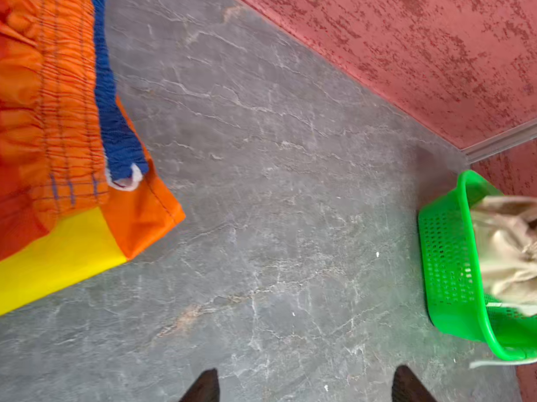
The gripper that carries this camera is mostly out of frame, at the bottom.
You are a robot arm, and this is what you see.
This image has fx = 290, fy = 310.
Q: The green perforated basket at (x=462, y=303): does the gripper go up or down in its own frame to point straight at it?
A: down
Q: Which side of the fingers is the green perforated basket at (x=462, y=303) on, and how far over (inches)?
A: 8.8in right
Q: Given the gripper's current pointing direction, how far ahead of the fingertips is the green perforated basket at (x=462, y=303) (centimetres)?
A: 24.9cm
